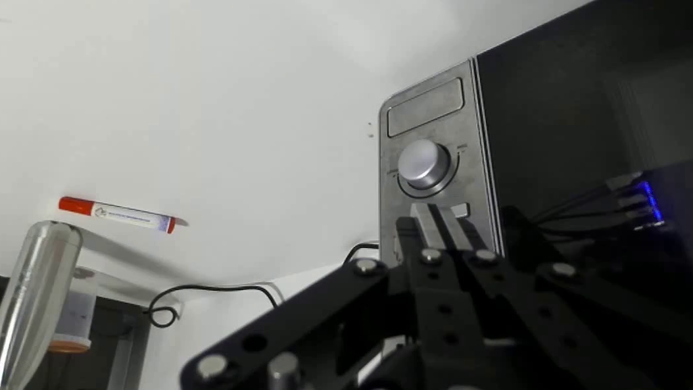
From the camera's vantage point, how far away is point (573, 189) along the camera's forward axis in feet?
0.76

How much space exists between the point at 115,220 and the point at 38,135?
17.9cm

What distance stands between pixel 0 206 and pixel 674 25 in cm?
71.0

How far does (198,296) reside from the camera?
95.1 centimetres

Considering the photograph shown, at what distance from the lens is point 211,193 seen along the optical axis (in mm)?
528

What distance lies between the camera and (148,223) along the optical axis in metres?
0.59

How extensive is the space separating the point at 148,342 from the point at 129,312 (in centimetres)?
8.9

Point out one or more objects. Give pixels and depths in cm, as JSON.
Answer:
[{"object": "round knob", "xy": [423, 163], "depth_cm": 28.4}, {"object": "red-capped marker", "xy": [118, 213], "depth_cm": 57.2}, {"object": "steel bottle", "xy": [29, 312], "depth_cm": 58.2}]

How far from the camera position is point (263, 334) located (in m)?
0.09

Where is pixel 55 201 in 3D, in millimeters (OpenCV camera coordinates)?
(-369, 8, 559)

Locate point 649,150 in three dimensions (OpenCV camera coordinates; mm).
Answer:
(141, -21, 215)

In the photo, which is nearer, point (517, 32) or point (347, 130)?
point (517, 32)

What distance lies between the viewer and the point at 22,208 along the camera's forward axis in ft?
1.91

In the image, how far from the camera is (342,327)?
107 millimetres

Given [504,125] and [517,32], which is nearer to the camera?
[504,125]

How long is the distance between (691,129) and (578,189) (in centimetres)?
5.2

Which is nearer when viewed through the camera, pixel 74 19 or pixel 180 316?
pixel 74 19

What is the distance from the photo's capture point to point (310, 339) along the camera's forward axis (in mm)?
97
